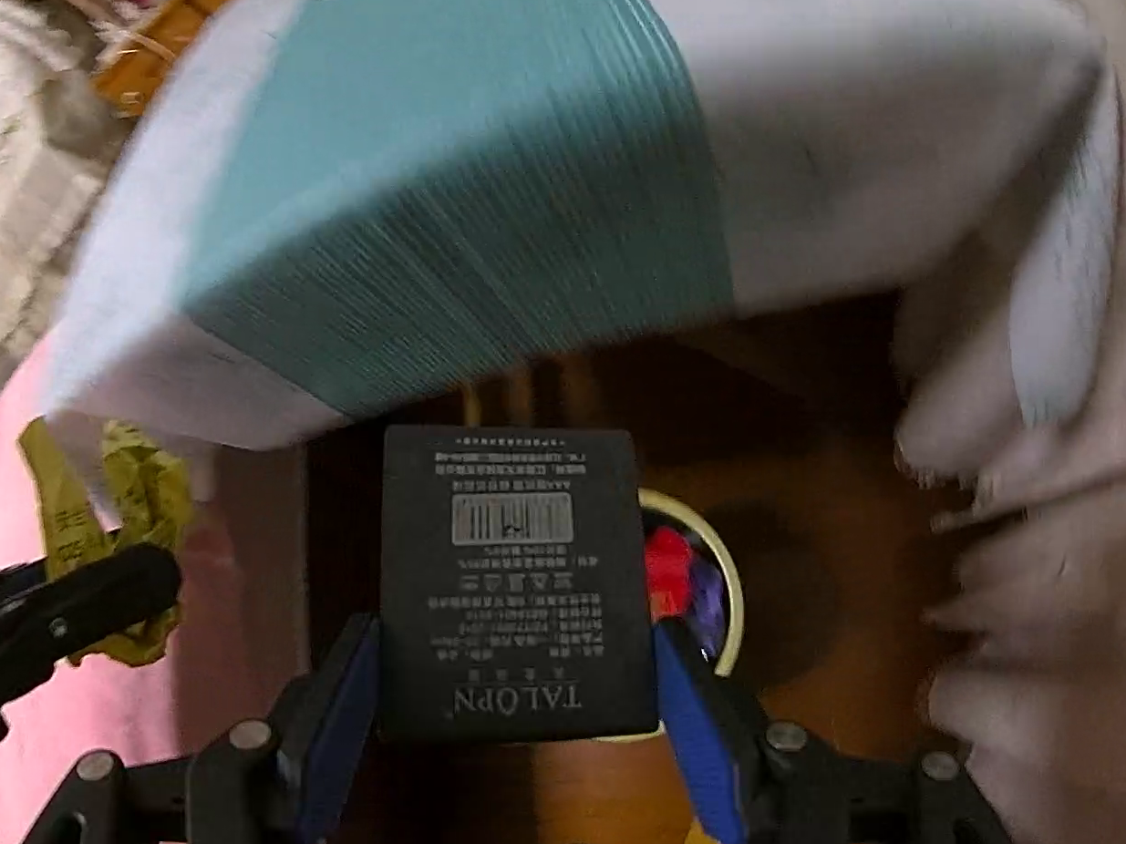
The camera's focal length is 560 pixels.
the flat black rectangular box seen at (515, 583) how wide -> Around 5.9 centimetres, I'd say.
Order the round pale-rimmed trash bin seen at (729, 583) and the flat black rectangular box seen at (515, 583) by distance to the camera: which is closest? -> The flat black rectangular box, I think.
